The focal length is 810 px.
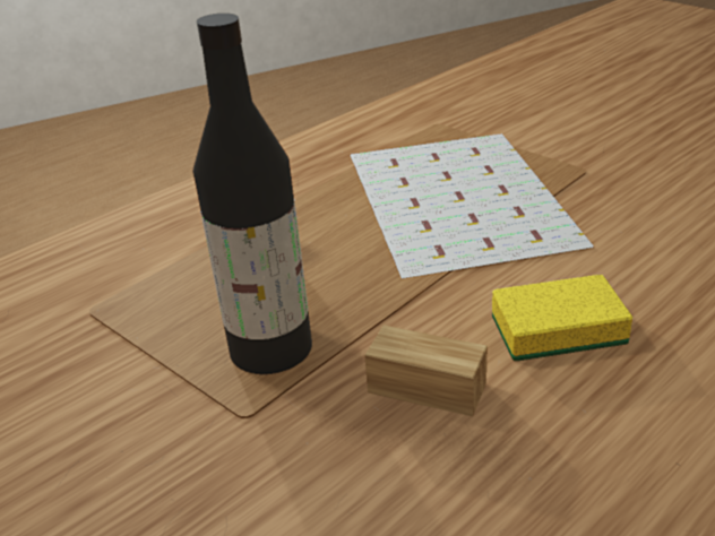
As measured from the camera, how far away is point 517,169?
1.01 meters

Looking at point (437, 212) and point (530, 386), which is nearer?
point (530, 386)

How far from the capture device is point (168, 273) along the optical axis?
864 millimetres

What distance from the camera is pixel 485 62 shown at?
1335mm

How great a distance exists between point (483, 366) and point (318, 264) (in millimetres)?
256

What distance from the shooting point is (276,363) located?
713mm

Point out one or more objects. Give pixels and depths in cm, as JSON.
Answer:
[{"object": "block", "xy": [427, 370], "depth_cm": 65.0}, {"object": "sponge", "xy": [560, 317], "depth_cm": 71.0}, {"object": "bottle", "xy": [249, 214], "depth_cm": 62.8}]

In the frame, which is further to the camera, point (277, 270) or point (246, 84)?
point (277, 270)

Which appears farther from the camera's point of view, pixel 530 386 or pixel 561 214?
pixel 561 214

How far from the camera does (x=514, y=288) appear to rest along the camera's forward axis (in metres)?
0.75

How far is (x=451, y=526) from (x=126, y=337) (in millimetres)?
370

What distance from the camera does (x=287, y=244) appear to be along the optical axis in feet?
2.17

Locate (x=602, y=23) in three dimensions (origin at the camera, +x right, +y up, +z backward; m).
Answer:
(0.451, 0.451, -1.471)

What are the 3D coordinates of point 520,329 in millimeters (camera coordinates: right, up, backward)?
(142, -54, -700)

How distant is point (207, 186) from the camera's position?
62.2cm

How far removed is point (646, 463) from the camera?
23.85 inches

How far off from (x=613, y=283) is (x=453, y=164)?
0.30 m

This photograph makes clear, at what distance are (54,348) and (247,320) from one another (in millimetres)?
212
